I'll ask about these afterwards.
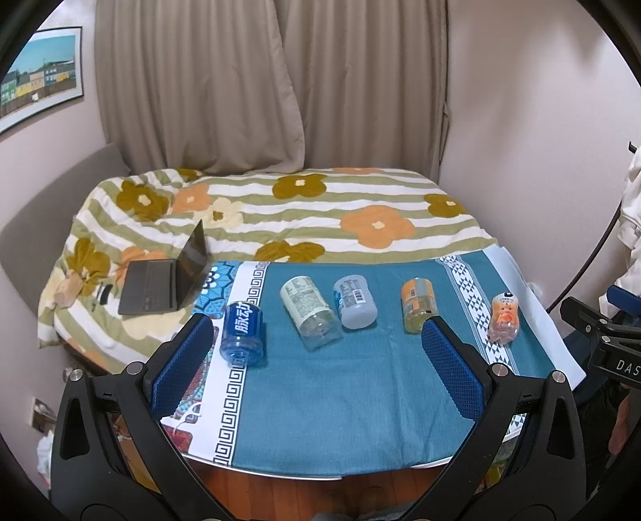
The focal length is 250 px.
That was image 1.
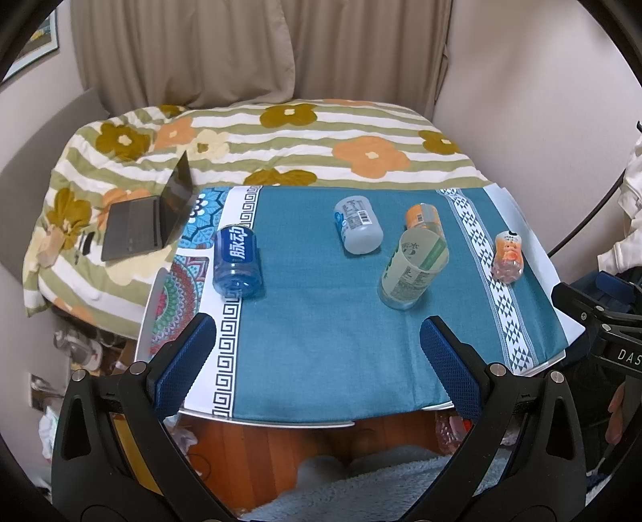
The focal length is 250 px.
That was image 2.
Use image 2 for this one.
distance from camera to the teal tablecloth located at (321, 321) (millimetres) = 319
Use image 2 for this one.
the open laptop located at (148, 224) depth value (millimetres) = 651
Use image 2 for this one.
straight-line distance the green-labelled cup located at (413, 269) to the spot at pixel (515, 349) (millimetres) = 258
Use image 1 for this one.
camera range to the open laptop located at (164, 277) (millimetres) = 756
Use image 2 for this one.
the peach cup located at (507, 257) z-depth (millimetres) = 329
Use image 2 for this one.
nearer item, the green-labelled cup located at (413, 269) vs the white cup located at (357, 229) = green-labelled cup
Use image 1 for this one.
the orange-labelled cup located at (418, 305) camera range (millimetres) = 363
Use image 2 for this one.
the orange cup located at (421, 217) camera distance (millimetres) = 366
